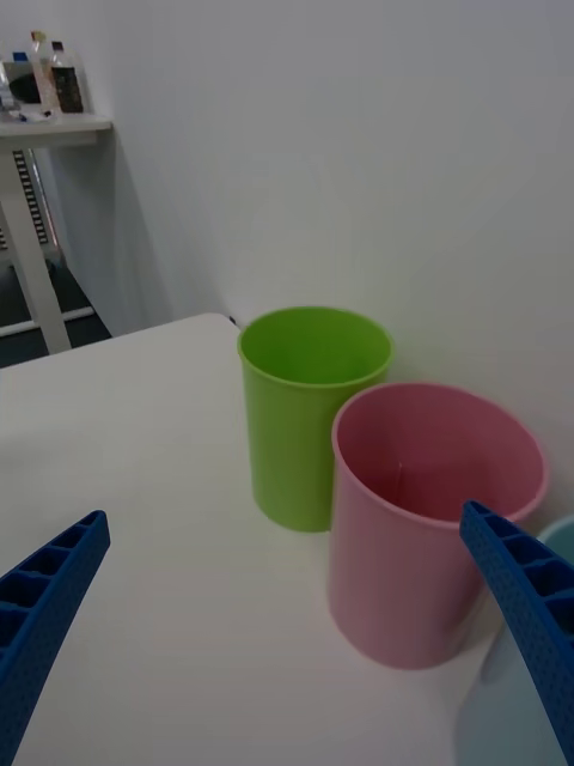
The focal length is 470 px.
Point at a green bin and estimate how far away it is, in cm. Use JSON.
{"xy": [313, 412], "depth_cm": 44.9}
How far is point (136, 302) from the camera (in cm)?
172.1
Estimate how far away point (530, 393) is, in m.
0.452
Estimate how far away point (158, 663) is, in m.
0.442
